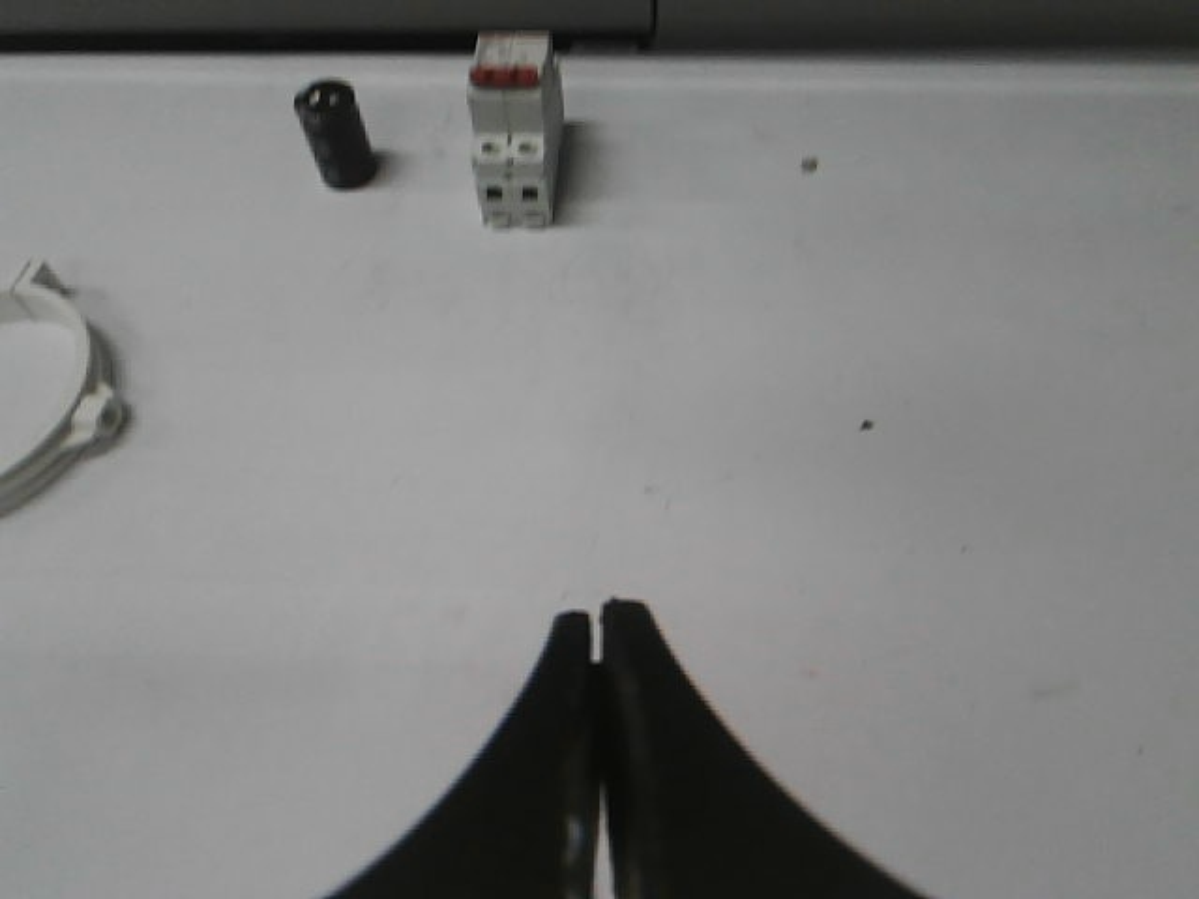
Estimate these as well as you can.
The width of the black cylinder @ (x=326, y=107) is 2.7 cm.
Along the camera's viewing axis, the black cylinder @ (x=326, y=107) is 45.7 cm out.
